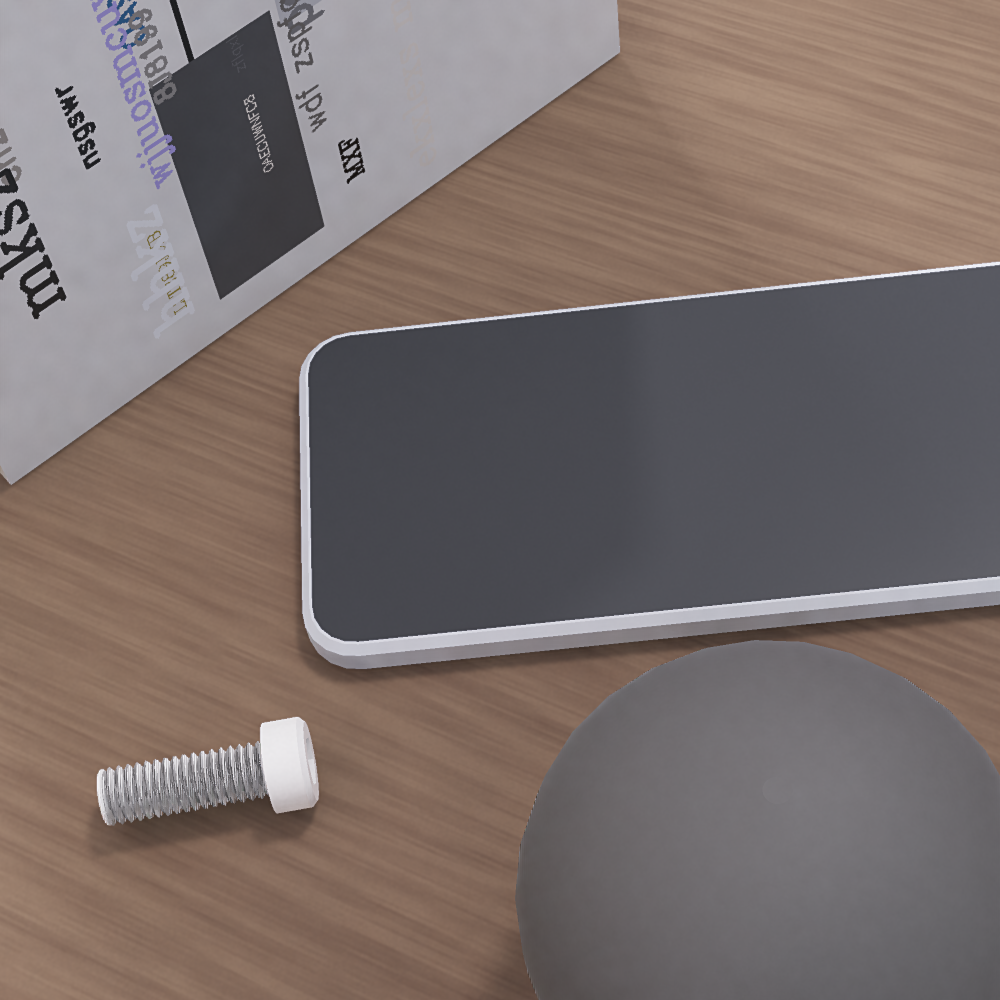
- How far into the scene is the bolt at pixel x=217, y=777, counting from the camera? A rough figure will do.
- Approx. 34 cm.
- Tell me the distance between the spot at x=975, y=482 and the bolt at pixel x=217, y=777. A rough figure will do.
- Approx. 14 cm.
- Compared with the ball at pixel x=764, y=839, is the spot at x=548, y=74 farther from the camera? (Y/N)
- Y.
